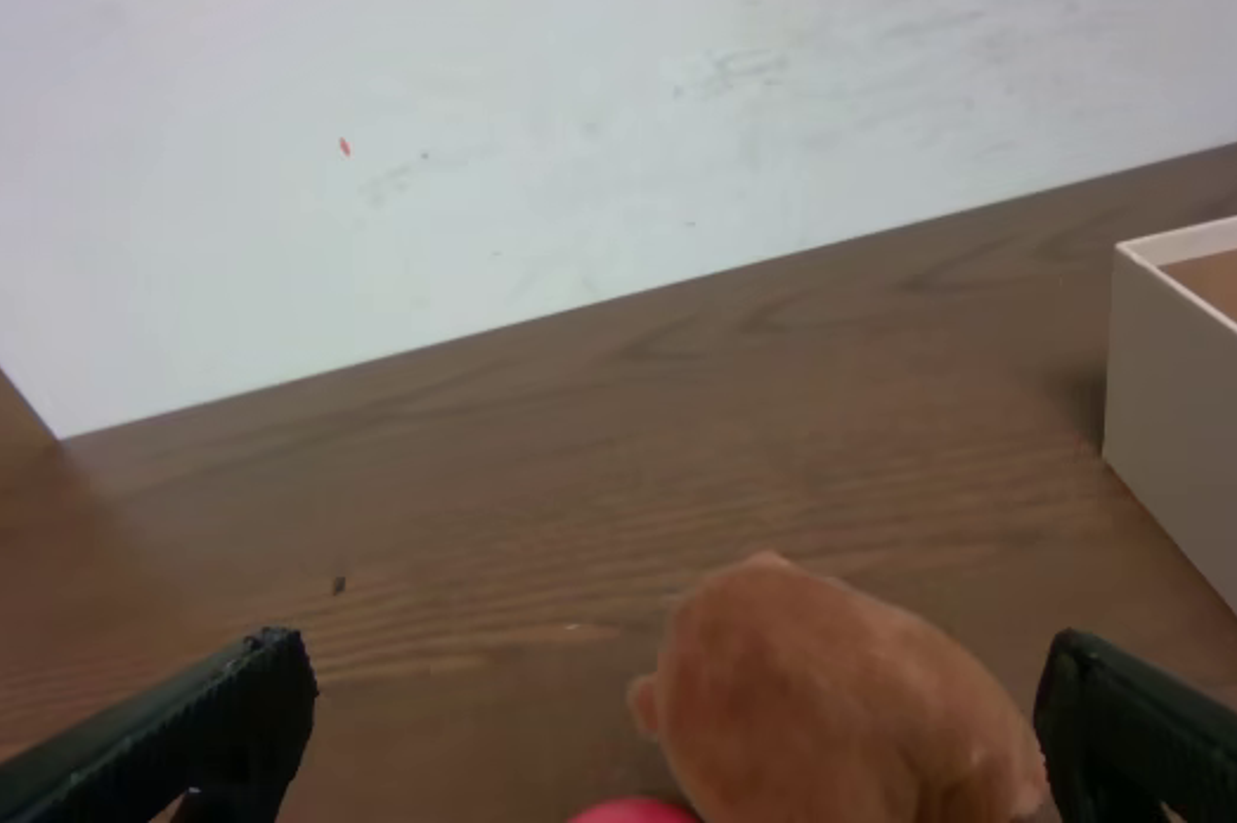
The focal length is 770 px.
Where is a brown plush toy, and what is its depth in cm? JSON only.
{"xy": [829, 717], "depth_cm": 18.0}
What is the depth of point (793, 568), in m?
0.224
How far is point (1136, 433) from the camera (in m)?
0.304
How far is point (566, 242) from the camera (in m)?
0.591
